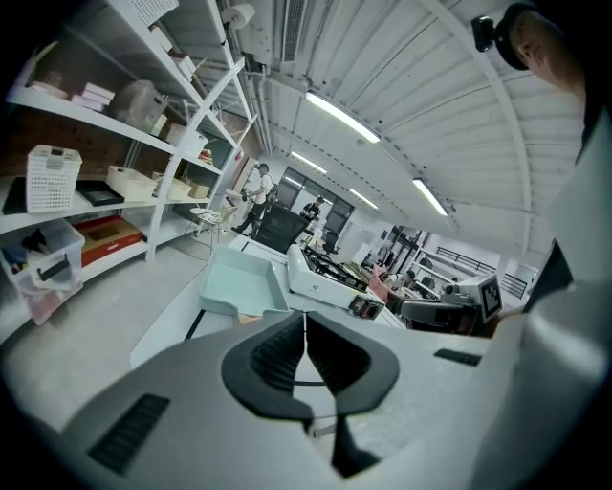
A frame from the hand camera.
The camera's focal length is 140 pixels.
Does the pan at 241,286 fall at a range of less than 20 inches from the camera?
yes
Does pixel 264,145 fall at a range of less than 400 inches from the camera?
yes
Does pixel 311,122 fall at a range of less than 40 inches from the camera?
no
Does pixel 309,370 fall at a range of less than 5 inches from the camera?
no
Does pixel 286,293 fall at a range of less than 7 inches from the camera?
no
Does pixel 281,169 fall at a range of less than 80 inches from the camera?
no
